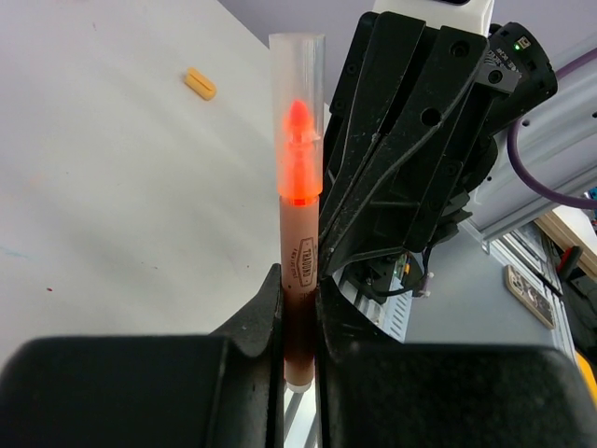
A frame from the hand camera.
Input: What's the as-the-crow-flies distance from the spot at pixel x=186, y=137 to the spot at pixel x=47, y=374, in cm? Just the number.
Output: 43.9
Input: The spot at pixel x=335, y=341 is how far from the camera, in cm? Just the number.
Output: 7.5
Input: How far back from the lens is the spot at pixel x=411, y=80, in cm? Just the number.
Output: 15.9
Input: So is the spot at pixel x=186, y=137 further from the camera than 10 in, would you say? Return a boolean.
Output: true
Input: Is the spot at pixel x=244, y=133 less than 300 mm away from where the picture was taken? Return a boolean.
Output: false
